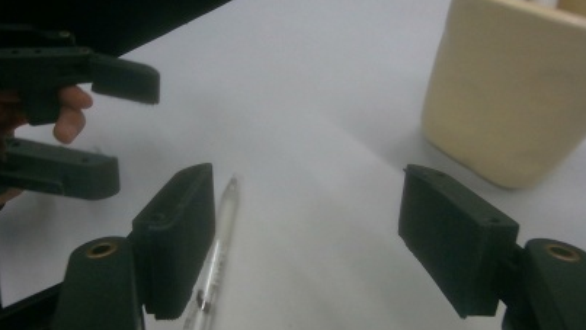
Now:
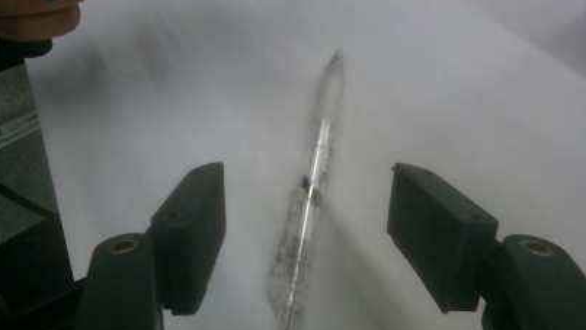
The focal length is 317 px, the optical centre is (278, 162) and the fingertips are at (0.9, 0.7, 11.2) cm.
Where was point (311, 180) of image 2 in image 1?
[204, 294]
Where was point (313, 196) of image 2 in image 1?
[205, 308]
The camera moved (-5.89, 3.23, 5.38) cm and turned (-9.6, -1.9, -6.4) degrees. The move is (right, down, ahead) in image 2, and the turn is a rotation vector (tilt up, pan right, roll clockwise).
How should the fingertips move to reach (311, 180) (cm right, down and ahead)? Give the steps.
Same point in image 1: (204, 294)
Lens distortion: small
Without the rotation = (204, 294) rotated by (9.6, 1.9, 6.4) degrees = (208, 227)
Shift in x = 208 - 311 = -103 px
Pixels from centre = 208 - 278 = -70 px
Depth = (focal length × move right - pixels from centre × move ahead) / shift = (317 × (-5.89) - (-70) × 5.38) / (-103) = (-1867.13 - (-376.6)) / (-103) = -1490.53 / (-103) = 14.5 cm
Right of the camera = (x - centre x) × depth / focal length = (311 - 278) × 14.5 / 317 = 1.5 cm
Down from the camera = (y - centre y) × depth / focal length = (180 - 162) × 14.5 / 317 = 0.8 cm
Offset = (right, down, depth) - fingertips = (1.5, 0.8, 14.5) - (0.9, 0.7, 11.2) = (0.6, 0.1, 3.3) cm
Between the fingers? no
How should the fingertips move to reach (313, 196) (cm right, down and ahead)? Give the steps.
Same point in image 1: (205, 308)
Lens distortion: small
Without the rotation = (205, 308) rotated by (9.6, 1.9, 6.4) degrees = (208, 239)
Shift in x = 208 - 313 = -105 px
Pixels from centre = 208 - 278 = -70 px
Depth = (focal length × move right - pixels from centre × move ahead) / shift = (317 × (-5.89) - (-70) × 5.38) / (-105) = (-1867.13 - (-376.6)) / (-105) = -1490.53 / (-105) = 14.2 cm
Right of the camera = (x - centre x) × depth / focal length = (313 - 278) × 14.2 / 317 = 1.6 cm
Down from the camera = (y - centre y) × depth / focal length = (196 - 162) × 14.2 / 317 = 1.5 cm
Offset = (right, down, depth) - fingertips = (1.6, 1.5, 14.2) - (0.9, 0.7, 11.2) = (0.7, 0.8, 3.0) cm
Between the fingers? no
